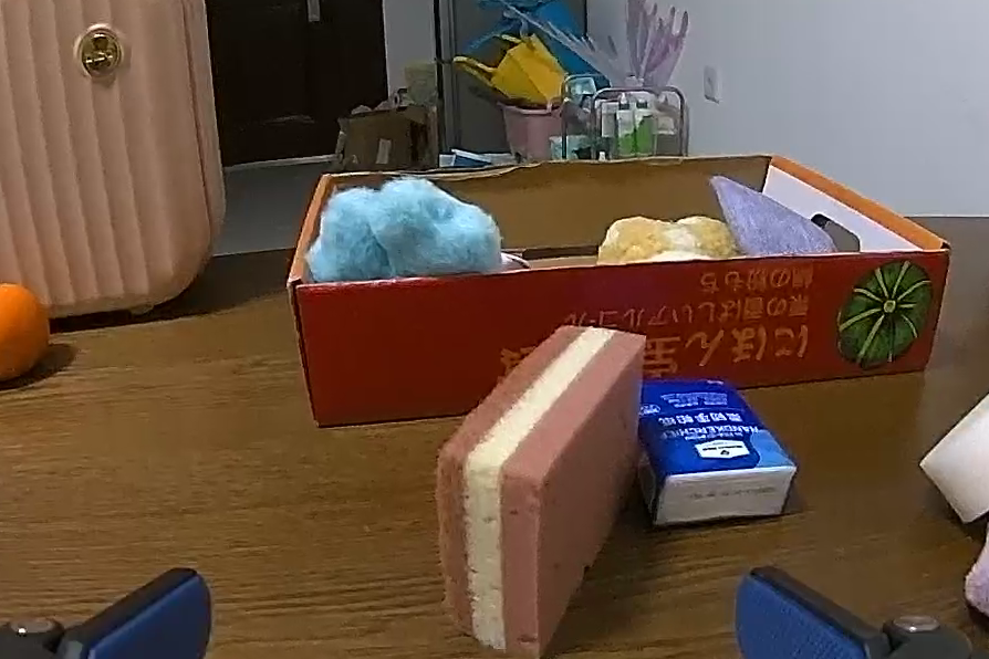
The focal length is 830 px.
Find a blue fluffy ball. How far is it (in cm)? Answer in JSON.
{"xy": [397, 230], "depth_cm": 33.7}
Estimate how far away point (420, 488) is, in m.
0.331
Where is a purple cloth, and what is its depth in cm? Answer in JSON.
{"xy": [768, 218], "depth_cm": 44.0}
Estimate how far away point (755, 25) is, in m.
1.568
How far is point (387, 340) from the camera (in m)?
0.359
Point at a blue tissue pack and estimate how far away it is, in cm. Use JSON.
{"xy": [712, 451], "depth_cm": 29.5}
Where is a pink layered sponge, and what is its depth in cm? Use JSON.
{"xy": [535, 484], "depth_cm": 21.3}
